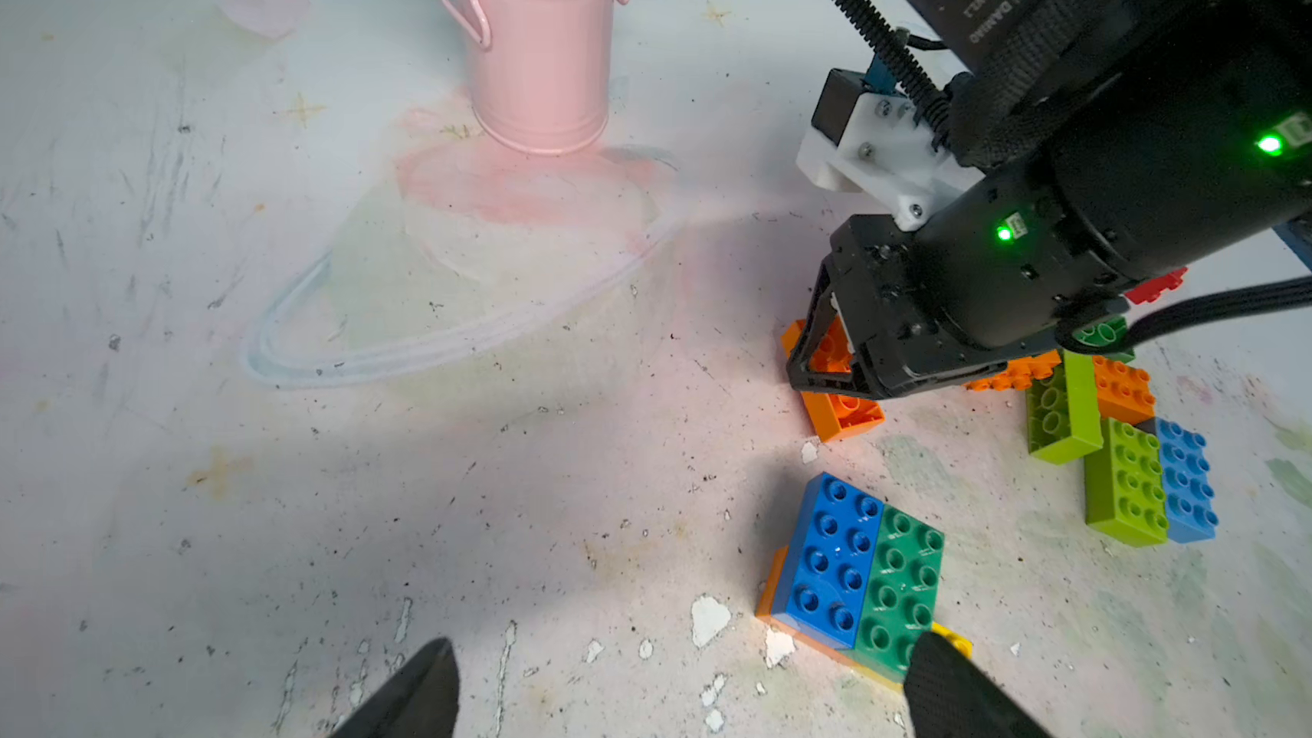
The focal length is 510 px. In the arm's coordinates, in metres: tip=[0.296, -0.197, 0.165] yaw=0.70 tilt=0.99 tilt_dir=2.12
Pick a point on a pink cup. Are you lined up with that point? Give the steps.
Pink cup: pixel (534, 5)
Spot straight below the gripper: (607, 647)
Offset right in the picture: about -0.065 m
Offset up in the picture: about 0.272 m
Picture right, in the arm's axes = (cos(yaw), sin(yaw)) = (cos(0.70), sin(0.70)) = (0.765, 0.644)
Picture up, in the arm's axes = (-sin(yaw), cos(yaw)) = (-0.644, 0.765)
Move = offset right * picture right + offset up * picture up = -0.065 * (0.765, 0.644) + 0.272 * (-0.644, 0.765) = (-0.225, 0.166) m
Target = tip + move = (0.296, -0.197) + (-0.225, 0.166) = (0.071, -0.031) m
Length of the move = sqrt((-0.225)^2 + 0.166^2) = 0.280 m
Lined up (within 0.02 m)? 0.280 >= 0.02, so no
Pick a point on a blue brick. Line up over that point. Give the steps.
Blue brick: pixel (831, 549)
Spot straight below the gripper: (607, 647)
Offset right in the picture: about 0.092 m
Offset up in the picture: about 0.035 m
Picture right, in the arm's axes = (cos(yaw), sin(yaw)) = (cos(0.70), sin(0.70)) = (0.765, 0.644)
Picture up, in the arm's axes = (-sin(yaw), cos(yaw)) = (-0.644, 0.765)
Move = offset right * picture right + offset up * picture up = 0.092 * (0.765, 0.644) + 0.035 * (-0.644, 0.765) = (0.048, 0.086) m
Target = tip + move = (0.296, -0.197) + (0.048, 0.086) = (0.344, -0.111) m
Length of the move = sqrt(0.048^2 + 0.086^2) = 0.098 m
Lined up to begin with (within 0.02 m)? 0.098 >= 0.02, so no
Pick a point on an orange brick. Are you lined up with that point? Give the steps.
Orange brick: pixel (1126, 401)
Spot straight below the gripper: (607, 647)
Offset right in the picture: about 0.314 m
Offset up in the picture: about 0.125 m
Picture right, in the arm's axes = (cos(yaw), sin(yaw)) = (cos(0.70), sin(0.70)) = (0.765, 0.644)
Picture up, in the arm's axes = (-sin(yaw), cos(yaw)) = (-0.644, 0.765)
Move = offset right * picture right + offset up * picture up = 0.314 * (0.765, 0.644) + 0.125 * (-0.644, 0.765) = (0.160, 0.298) m
Target = tip + move = (0.296, -0.197) + (0.160, 0.298) = (0.456, 0.101) m
Length of the move = sqrt(0.160^2 + 0.298^2) = 0.338 m
Lined up (within 0.02 m)? 0.338 >= 0.02, so no
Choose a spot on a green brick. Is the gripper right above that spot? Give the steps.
Green brick: pixel (1122, 468)
Spot straight below the gripper: (607, 647)
Offset right in the picture: about 0.294 m
Offset up in the picture: about 0.086 m
Picture right, in the arm's axes = (cos(yaw), sin(yaw)) = (cos(0.70), sin(0.70)) = (0.765, 0.644)
Picture up, in the arm's axes = (-sin(yaw), cos(yaw)) = (-0.644, 0.765)
Move = offset right * picture right + offset up * picture up = 0.294 * (0.765, 0.644) + 0.086 * (-0.644, 0.765) = (0.170, 0.255) m
Target = tip + move = (0.296, -0.197) + (0.170, 0.255) = (0.466, 0.058) m
Length of the move = sqrt(0.170^2 + 0.255^2) = 0.306 m
Lined up (within 0.02 m)? 0.306 >= 0.02, so no
